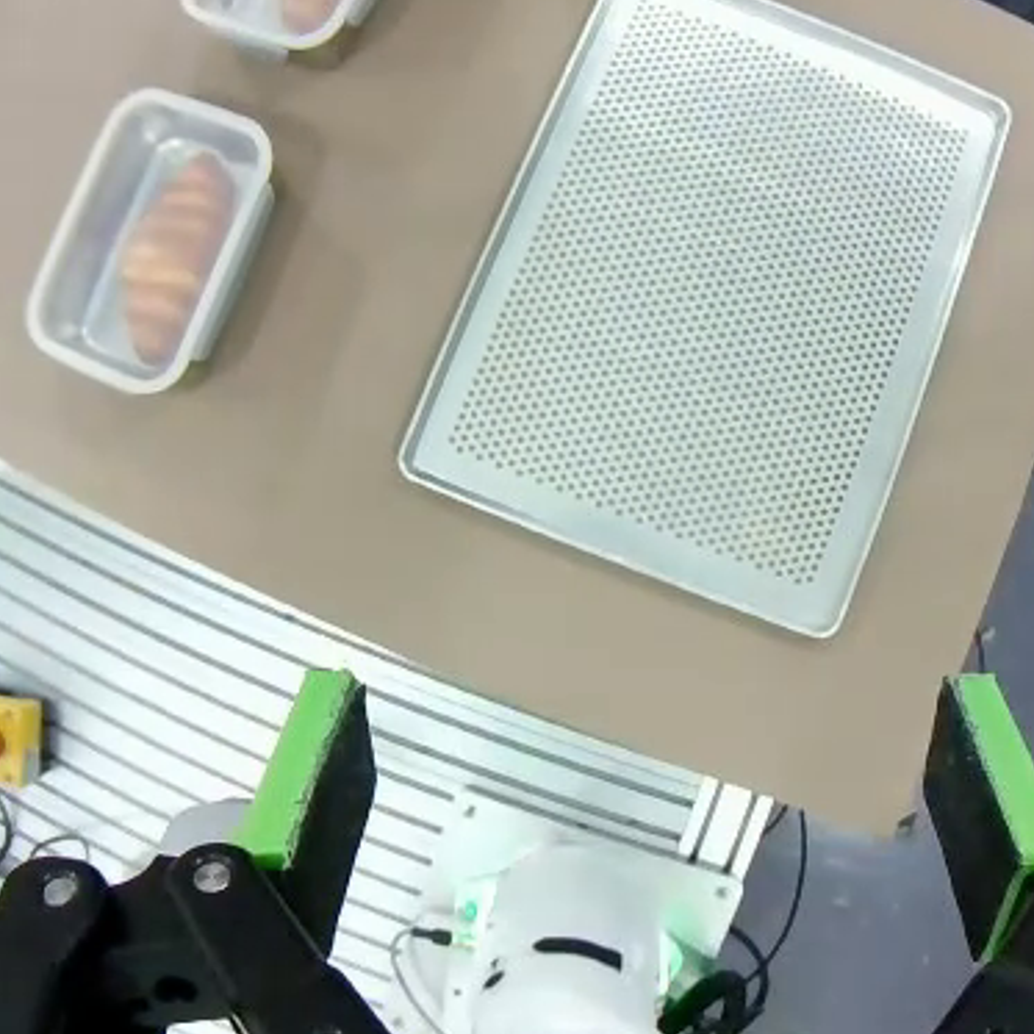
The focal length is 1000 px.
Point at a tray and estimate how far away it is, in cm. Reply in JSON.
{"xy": [724, 286], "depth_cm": 66.9}
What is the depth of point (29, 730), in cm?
69.3
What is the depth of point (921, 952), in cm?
152.6
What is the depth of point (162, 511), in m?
0.63
